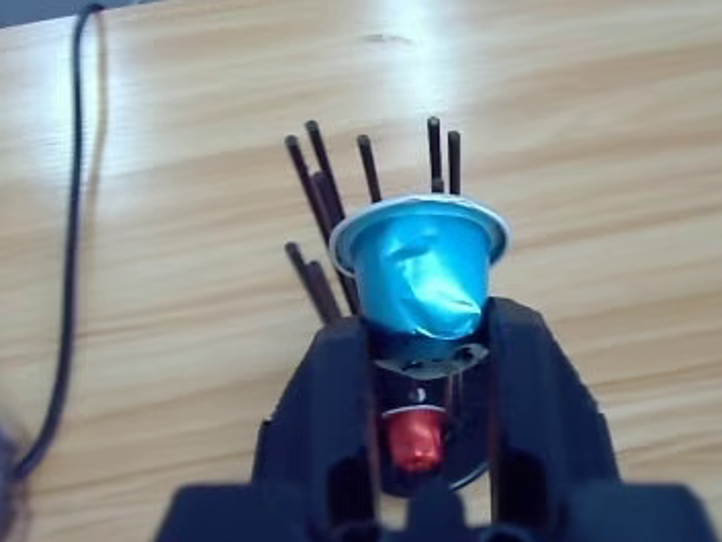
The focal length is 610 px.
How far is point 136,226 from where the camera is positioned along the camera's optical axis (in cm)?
42.3

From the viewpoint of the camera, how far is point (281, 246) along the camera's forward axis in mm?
402

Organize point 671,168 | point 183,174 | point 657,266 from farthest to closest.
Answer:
point 183,174, point 671,168, point 657,266

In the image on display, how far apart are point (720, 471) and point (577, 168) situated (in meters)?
0.209

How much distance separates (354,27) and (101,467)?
35.3 centimetres

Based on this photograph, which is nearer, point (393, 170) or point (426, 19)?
point (393, 170)

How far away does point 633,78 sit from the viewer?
431 millimetres

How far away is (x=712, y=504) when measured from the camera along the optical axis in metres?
0.292

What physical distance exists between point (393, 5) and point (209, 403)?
0.331 meters

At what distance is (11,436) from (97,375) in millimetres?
54

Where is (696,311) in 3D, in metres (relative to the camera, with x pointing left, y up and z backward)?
(-0.200, -0.023, -0.343)

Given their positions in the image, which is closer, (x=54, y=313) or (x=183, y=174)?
(x=54, y=313)

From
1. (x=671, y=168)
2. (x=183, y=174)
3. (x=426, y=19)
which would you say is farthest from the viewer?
(x=426, y=19)

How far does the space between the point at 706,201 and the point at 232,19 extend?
372 millimetres

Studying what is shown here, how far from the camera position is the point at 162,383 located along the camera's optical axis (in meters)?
0.367

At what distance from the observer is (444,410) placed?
0.973ft

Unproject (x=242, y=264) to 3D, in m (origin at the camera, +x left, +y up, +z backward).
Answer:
(0.074, 0.003, -0.399)

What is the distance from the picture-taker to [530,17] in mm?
471

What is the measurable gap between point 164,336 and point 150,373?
0.079 ft

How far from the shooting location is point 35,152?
1.519 feet

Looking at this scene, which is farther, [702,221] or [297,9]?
[297,9]

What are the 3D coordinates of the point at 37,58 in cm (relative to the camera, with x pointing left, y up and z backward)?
(24.1, 15.8, -50.8)

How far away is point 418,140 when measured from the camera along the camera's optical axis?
16.86 inches
